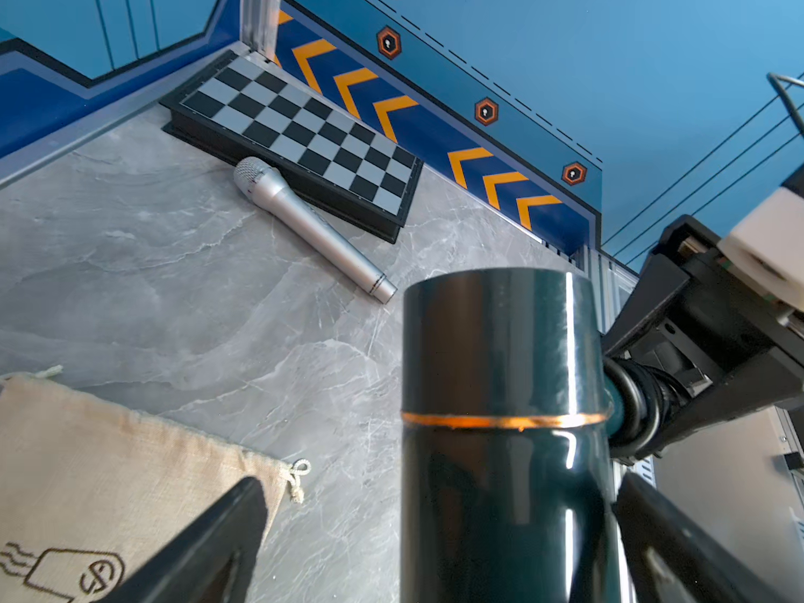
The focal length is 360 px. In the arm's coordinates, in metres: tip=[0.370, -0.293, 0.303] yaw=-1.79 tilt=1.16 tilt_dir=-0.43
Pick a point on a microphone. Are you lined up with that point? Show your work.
Microphone: at (307, 226)
Spot straight below the gripper: (443, 493)
Offset right in the image ≈ -0.062 m
Offset up in the image ≈ 0.303 m
Image right, in the arm's axes = (cos(yaw), sin(yaw)) = (cos(-1.79), sin(-1.79)) = (-0.217, -0.976)
Image up, in the arm's axes = (-sin(yaw), cos(yaw)) = (0.976, -0.217)
Move = offset right × image right + offset up × image up = -0.062 × (-0.217, -0.976) + 0.303 × (0.976, -0.217) = (0.309, -0.005) m
New position = tip + move = (0.370, -0.293) + (0.309, -0.005) = (0.679, -0.298) m
Distance to move = √(0.309² + (-0.005)²) = 0.309 m
Lined up (within 0.02 m)? 0.309 ≥ 0.02, so no
